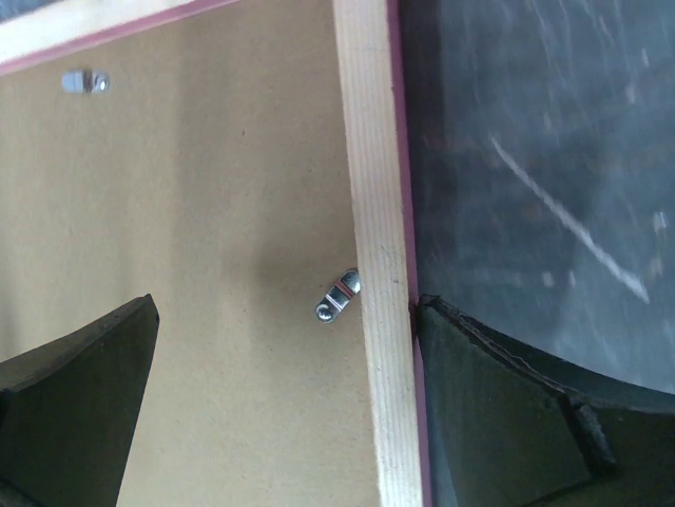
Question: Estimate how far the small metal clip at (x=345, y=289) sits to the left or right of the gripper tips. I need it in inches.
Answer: 0.9 in right, roughly.

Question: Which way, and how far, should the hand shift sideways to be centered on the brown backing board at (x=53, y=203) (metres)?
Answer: Roughly 0.110 m left for the brown backing board at (x=53, y=203).

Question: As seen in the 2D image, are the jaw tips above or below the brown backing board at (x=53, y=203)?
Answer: In the 2D image, the jaw tips are below the brown backing board at (x=53, y=203).

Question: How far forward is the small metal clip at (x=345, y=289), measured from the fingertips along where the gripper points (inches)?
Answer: 0.5 in or so.

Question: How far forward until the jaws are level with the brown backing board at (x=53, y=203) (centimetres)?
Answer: I'd say 7.3 cm.

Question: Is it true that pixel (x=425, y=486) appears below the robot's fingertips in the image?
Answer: Yes.

